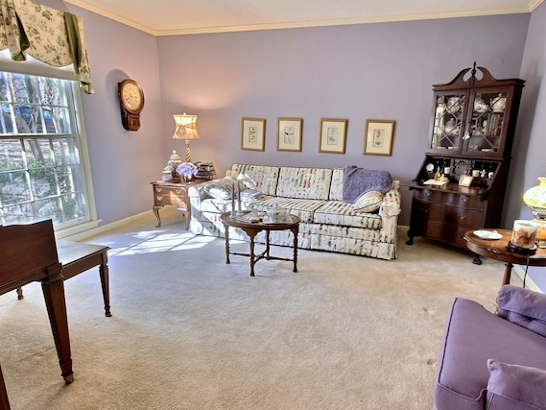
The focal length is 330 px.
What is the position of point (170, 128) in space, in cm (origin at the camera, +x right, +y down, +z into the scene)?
(-159, -119, 505)

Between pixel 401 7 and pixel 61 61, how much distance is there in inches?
139

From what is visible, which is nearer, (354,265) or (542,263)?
(542,263)

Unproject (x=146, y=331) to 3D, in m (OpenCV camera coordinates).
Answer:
(-0.84, 0.84, 2.15)

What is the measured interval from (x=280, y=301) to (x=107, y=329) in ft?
4.02

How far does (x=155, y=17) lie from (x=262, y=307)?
3.73m

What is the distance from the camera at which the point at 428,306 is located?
250cm

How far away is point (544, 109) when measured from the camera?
9.67 ft

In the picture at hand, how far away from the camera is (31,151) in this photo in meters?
3.27

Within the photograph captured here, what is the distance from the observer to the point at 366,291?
273 centimetres

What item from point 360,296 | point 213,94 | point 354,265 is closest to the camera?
point 360,296

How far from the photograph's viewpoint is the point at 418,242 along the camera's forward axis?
12.9ft

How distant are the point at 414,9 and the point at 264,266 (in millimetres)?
3159

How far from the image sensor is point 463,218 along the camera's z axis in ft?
11.1

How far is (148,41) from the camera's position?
458cm

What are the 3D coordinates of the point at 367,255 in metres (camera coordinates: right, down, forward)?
(0.98, 0.53, 3.45)

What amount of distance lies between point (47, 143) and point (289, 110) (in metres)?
2.87

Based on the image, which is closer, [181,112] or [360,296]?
[360,296]

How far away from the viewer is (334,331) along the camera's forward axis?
2.19m

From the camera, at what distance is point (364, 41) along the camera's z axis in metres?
3.98

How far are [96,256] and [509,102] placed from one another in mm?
3796

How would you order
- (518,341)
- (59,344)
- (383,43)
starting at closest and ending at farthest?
(518,341) → (59,344) → (383,43)

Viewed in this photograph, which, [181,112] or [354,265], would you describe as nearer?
[354,265]
